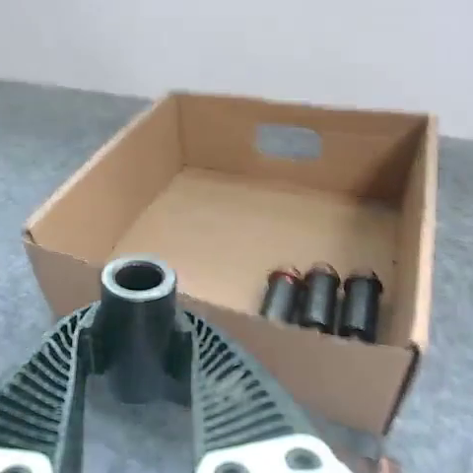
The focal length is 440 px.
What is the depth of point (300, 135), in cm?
43.4
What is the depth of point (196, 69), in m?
0.470
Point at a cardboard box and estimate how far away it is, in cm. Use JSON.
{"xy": [181, 187], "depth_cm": 37.3}
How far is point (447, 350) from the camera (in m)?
0.235
